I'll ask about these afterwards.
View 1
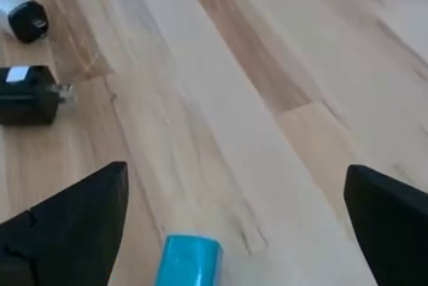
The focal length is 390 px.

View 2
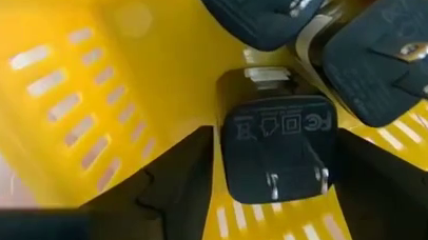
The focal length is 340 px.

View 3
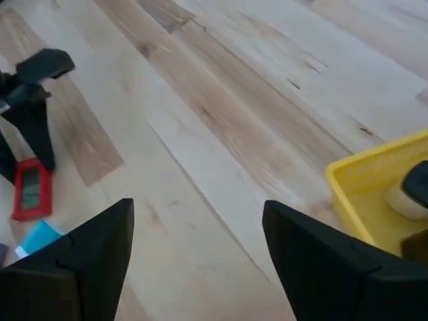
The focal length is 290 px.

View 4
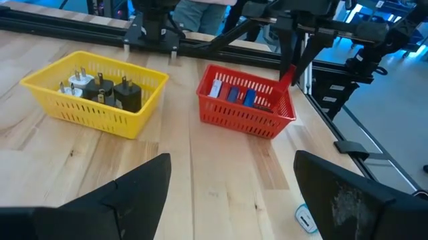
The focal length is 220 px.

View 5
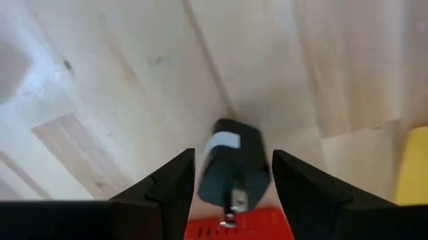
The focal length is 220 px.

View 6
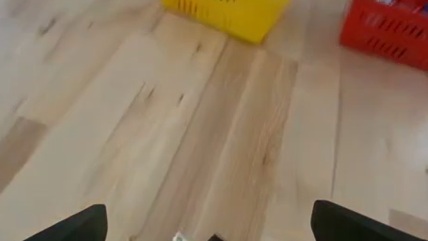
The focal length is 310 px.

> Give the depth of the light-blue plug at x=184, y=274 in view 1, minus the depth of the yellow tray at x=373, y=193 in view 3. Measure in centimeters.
-4.8 cm
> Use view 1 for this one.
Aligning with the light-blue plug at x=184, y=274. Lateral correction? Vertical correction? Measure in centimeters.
1.8 cm to the left and 7.5 cm down
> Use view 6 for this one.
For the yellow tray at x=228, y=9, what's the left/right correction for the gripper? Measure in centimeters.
3.4 cm to the right
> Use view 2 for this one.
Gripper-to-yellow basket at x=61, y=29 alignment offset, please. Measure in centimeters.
6.0 cm to the left and 3.6 cm up
